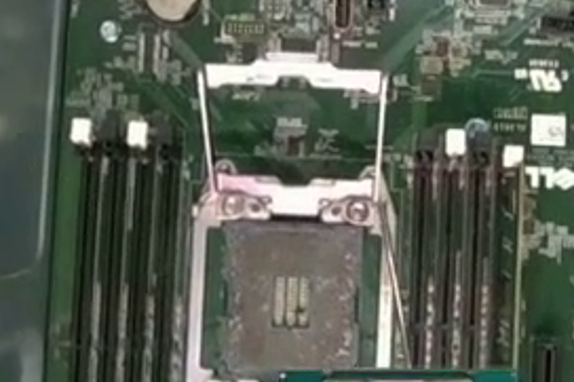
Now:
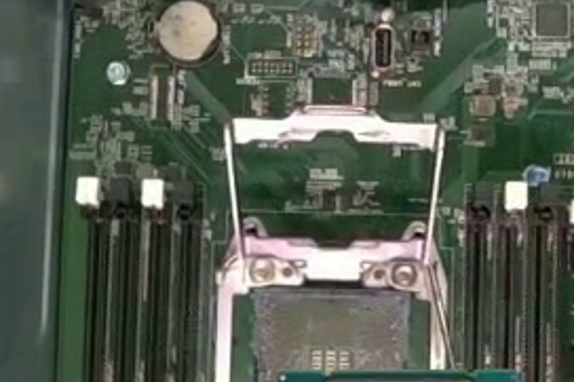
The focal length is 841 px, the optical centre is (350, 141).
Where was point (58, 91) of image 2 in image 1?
[56, 45]
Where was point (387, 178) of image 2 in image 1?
[345, 127]
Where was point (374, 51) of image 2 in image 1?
[335, 15]
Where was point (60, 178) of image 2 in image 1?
[57, 122]
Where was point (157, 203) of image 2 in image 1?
[141, 143]
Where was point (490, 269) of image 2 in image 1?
[434, 208]
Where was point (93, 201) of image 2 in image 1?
[86, 140]
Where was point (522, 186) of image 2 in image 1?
[461, 133]
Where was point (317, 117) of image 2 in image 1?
[278, 64]
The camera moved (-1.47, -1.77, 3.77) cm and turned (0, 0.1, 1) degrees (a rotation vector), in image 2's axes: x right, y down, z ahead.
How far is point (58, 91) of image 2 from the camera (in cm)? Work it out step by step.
Same point in image 1: (56, 45)
Lens distortion: small
Corrected for the turn = (56, 45) rotated by (0, -0.1, -1) degrees = (53, 50)
Parallax in y = 50 - 91 = -41 px
Pixels from centre = 50 - 141 = -91 px
Depth = (focal length · move down - pixels from centre · move ahead) / parallax = (841 · (-1.77) - (-91) · 3.77) / (-41) = (-1488.57 - (-343.07)) / (-41) = -1145.5 / (-41) = 27.9 cm
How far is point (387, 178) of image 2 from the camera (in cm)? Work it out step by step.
Same point in image 1: (345, 127)
Lens distortion: small
Corrected for the turn = (345, 127) rotated by (0, -0.1, -1) degrees = (343, 127)
Parallax in y = 127 - 178 = -51 px
Pixels from centre = 127 - 141 = -14 px
Depth = (focal length · move down - pixels from centre · move ahead) / parallax = (841 · (-1.77) - (-14) · 3.77) / (-51) = (-1488.57 - (-52.78)) / (-51) = -1435.79 / (-51) = 28.2 cm
